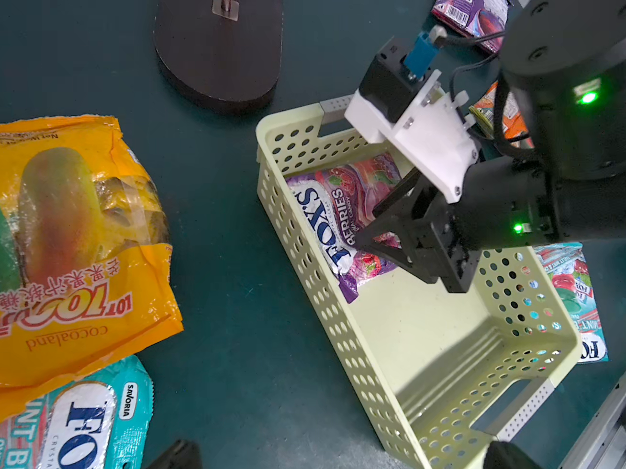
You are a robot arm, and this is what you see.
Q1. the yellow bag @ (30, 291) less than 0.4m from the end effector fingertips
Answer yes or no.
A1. Yes.

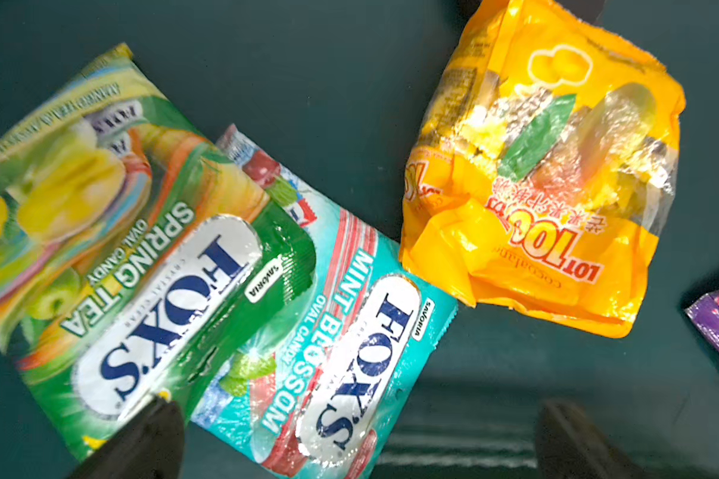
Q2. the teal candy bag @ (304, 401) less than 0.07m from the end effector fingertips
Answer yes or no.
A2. No.

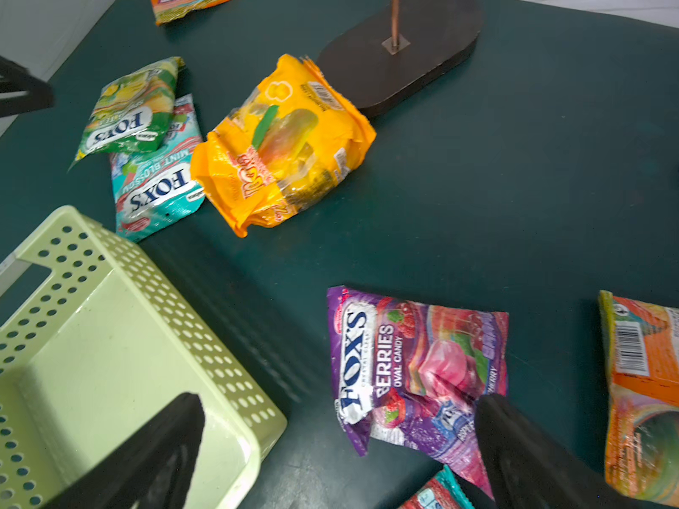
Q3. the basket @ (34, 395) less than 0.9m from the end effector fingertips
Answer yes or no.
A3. Yes.

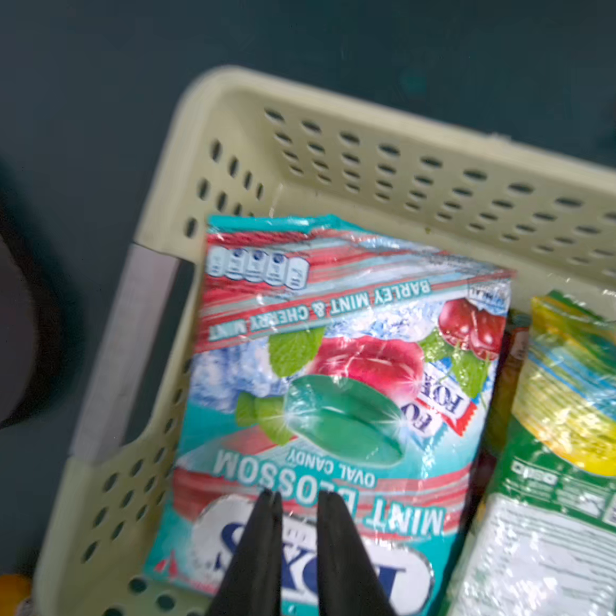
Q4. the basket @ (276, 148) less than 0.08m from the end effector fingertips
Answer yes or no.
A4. No.

